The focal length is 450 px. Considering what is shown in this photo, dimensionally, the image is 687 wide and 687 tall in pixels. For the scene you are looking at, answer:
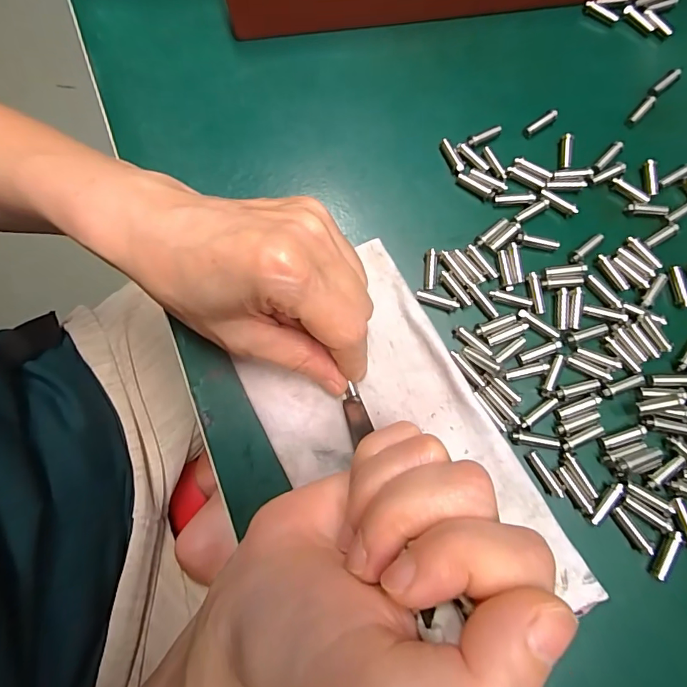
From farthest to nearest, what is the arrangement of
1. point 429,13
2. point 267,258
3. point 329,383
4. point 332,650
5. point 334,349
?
point 429,13 > point 329,383 > point 334,349 > point 267,258 > point 332,650

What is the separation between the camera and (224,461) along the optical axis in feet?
0.674

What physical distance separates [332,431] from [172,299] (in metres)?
0.087

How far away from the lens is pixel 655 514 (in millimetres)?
194

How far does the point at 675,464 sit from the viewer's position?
198mm

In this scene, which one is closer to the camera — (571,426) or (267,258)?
(267,258)

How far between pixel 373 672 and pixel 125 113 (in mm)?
271

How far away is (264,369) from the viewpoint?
212 mm

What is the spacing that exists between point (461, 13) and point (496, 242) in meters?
0.151

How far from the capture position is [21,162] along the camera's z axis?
0.199m

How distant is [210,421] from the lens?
0.209 m

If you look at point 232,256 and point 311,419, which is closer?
point 232,256

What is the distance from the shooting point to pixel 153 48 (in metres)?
0.248

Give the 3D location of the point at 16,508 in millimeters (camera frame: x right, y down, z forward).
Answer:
(-184, 91, 274)

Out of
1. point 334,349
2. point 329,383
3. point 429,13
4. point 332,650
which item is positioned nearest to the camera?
point 332,650

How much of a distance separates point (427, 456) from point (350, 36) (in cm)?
24.4

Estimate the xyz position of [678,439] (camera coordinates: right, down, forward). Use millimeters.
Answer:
(150, 41, 201)

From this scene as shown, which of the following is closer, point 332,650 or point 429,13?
point 332,650

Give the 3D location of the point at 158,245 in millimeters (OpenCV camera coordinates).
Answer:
(-70, -38, 171)

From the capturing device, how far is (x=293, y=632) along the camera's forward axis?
11.7 cm

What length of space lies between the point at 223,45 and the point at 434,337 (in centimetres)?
20.8

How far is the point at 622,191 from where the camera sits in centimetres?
22.5

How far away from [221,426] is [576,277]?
0.183 meters
